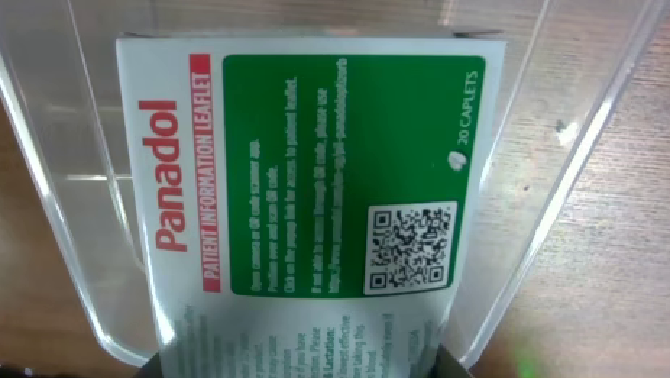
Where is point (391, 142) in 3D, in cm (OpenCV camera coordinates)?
(0.8, -0.6, 6.7)

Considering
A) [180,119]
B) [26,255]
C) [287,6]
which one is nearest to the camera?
[180,119]

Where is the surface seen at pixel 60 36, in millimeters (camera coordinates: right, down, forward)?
(-115, -64, 185)

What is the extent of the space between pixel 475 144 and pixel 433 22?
0.139m

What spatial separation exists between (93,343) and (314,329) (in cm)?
30.3

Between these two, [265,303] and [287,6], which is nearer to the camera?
[265,303]

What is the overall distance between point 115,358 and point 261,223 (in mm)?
318

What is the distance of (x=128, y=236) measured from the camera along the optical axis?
25.3 cm

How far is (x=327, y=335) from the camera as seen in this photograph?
7.8 cm

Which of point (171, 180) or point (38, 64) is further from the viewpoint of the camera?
point (38, 64)

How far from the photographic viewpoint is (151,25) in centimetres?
18.5

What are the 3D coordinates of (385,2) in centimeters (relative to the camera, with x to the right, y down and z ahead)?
(1.9, -7.3, 18.7)

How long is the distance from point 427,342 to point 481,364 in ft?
0.959

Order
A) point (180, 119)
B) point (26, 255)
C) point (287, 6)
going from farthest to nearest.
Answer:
1. point (26, 255)
2. point (287, 6)
3. point (180, 119)

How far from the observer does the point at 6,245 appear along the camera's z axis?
253 millimetres

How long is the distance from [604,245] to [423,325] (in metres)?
0.237

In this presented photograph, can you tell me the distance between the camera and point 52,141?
214 millimetres

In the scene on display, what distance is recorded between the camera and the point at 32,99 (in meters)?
0.200

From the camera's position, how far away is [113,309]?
0.952 ft

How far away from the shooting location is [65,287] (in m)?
0.276

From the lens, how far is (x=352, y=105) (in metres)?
0.064

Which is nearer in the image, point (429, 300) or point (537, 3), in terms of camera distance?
point (429, 300)

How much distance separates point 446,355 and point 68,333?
12.20 inches
